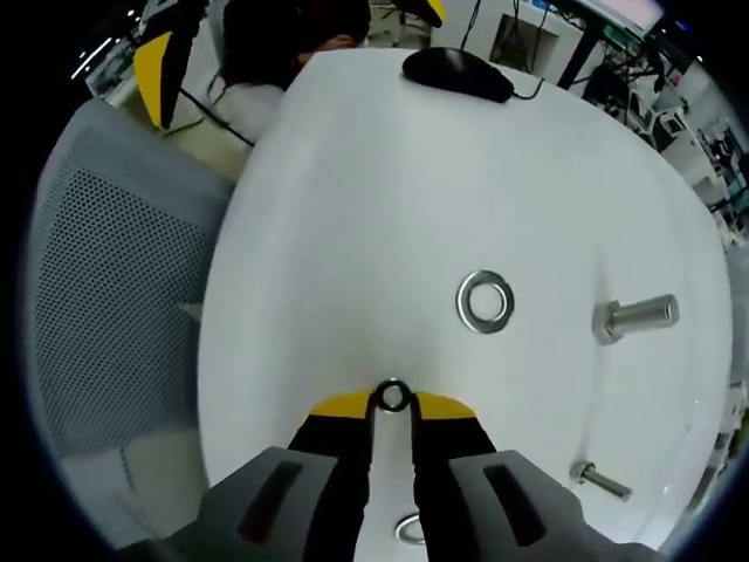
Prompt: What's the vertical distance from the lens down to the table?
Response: Approximately 13 cm.

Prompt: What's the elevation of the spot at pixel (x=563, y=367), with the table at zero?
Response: Approximately 0 cm.

